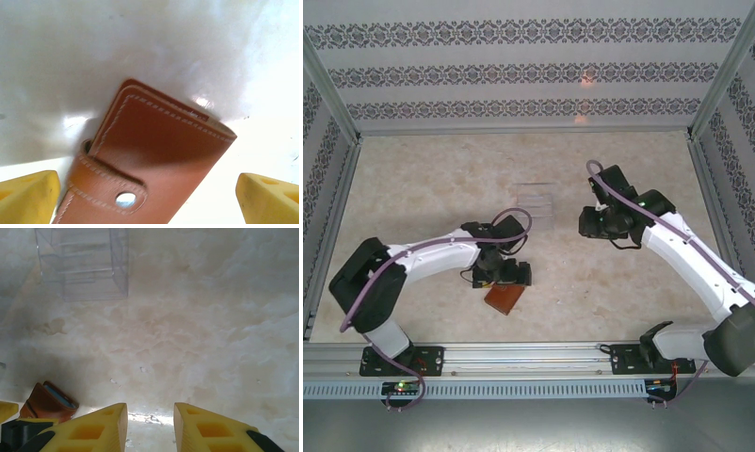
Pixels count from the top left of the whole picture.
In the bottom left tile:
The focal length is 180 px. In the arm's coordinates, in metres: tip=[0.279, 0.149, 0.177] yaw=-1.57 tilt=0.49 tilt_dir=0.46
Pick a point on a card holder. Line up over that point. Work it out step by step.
Card holder: at (46, 403)
Where the gripper would land: (177, 365)
Error right in the picture ≈ -0.194 m
Error up in the picture ≈ -0.059 m
Picture right, in the arm's axes = (cos(yaw), sin(yaw)) = (cos(-1.57), sin(-1.57)) = (0.001, -1.000)
Picture up, in the arm's axes = (-sin(yaw), cos(yaw)) = (1.000, 0.001)
Move = error right × picture right + error up × picture up = -0.194 × (0.001, -1.000) + (-0.059) × (1.000, 0.001) = (-0.059, 0.194) m
Goal = tip + move = (0.279, 0.149) + (-0.059, 0.194) = (0.220, 0.343) m
Distance to move = √((-0.059)² + 0.194²) = 0.203 m
Lined up before moving (within 0.02 m)? 0.203 ≥ 0.02, so no
